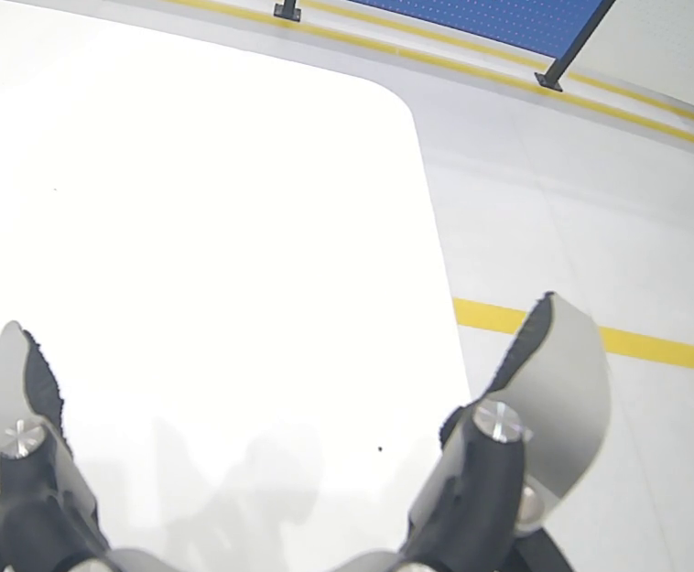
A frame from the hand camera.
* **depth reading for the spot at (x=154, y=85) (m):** 0.34
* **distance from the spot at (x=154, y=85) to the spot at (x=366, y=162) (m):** 0.19
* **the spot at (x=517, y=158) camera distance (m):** 2.00
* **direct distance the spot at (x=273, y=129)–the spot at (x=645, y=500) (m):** 1.35
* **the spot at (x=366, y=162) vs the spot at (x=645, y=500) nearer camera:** spot at (x=366, y=162)
